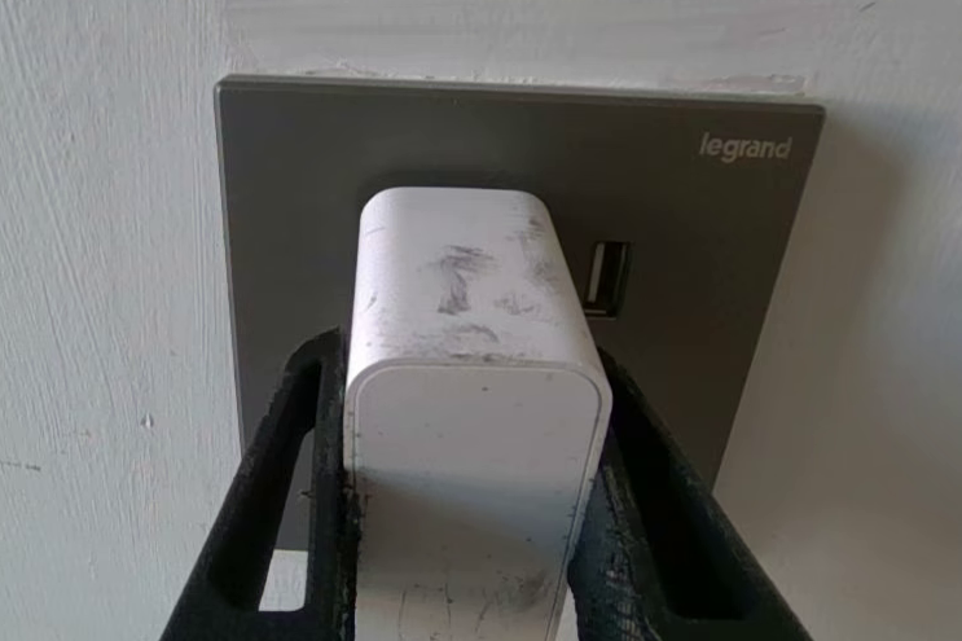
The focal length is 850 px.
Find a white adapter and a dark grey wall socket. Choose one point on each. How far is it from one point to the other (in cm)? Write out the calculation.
White adapter: at (475, 438), depth ≈ 9.6 cm
Dark grey wall socket: at (521, 153), depth ≈ 12.9 cm
Offset across the image ≈ 4.3 cm
Depth offset = 12.9 − 9.6 = 3.3 cm
Straight-line distance = √(offset across the image² + depth offset²) = √(4.3² + 3.3²) = 5.4 cm
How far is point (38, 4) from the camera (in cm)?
13.1
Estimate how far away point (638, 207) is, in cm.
13.2
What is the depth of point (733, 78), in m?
0.132
